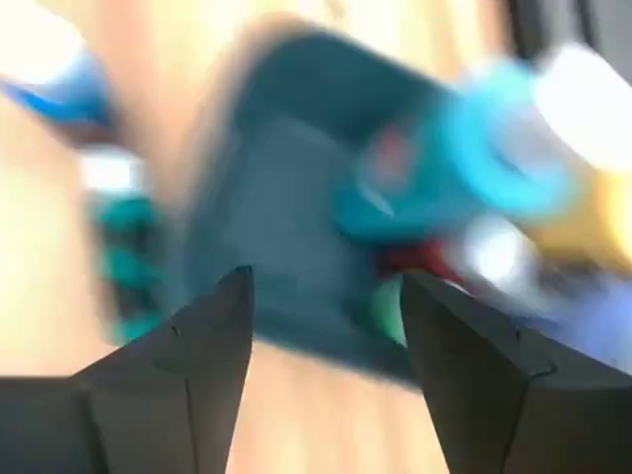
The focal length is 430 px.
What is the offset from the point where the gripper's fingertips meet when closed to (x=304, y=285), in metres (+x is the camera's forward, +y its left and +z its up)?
(0.147, 0.012, -0.010)

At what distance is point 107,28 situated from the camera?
239mm

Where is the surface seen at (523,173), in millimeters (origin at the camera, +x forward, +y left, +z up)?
(149, -71, 22)

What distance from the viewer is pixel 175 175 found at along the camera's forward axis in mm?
244

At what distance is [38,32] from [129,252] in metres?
0.11

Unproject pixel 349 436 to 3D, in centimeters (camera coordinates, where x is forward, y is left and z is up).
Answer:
(26.1, -2.0, -12.2)

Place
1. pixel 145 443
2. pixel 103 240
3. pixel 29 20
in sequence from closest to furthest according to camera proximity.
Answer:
pixel 145 443
pixel 29 20
pixel 103 240

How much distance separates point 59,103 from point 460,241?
16.9cm

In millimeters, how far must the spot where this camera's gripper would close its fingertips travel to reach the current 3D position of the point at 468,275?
87

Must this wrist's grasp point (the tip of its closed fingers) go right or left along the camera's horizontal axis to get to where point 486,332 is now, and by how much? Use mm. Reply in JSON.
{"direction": "right", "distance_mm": 23}

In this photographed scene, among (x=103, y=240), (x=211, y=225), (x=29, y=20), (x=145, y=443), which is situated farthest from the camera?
(x=211, y=225)

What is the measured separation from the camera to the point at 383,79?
20.5 cm

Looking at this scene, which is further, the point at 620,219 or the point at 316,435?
the point at 316,435

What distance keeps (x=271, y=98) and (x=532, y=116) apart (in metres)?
0.14

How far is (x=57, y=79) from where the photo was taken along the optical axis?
0.471ft

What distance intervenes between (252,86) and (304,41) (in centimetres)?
3.2

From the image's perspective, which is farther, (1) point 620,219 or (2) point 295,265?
(2) point 295,265

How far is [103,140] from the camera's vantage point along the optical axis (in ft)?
0.77

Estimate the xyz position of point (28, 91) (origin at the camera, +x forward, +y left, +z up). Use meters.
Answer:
(0.150, 0.106, 0.054)

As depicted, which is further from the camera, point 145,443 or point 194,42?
point 194,42

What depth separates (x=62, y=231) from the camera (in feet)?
0.75

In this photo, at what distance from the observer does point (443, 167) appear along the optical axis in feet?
0.50

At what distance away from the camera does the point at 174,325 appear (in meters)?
0.07

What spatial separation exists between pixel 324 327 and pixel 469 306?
7.15 inches

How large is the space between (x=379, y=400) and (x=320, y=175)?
145 millimetres

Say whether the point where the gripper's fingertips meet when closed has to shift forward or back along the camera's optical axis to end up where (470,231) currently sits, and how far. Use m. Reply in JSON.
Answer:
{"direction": "forward", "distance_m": 0.068}

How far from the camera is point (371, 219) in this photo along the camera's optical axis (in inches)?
8.79
